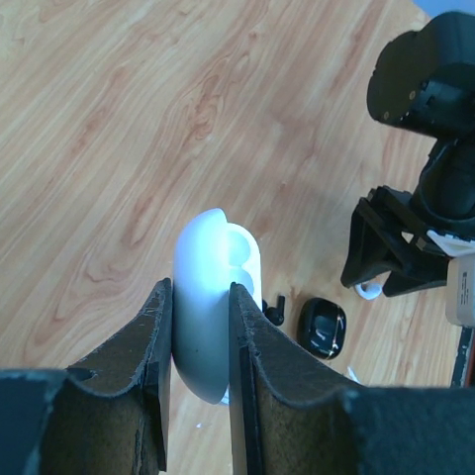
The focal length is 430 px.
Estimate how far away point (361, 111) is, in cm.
51.1
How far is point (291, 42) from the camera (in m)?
0.499
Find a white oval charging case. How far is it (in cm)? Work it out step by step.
Location: (216, 254)
Edge pixels: (216, 403), (218, 209)
Span in pixels = sqrt((218 - 216)**2 + (403 - 209)**2) = 194 px
True span ~ 6.2 cm
Depth = focal length * true span / span in pixels = 430 * 6.2 / 194 = 13.7 cm
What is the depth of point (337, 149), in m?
0.478
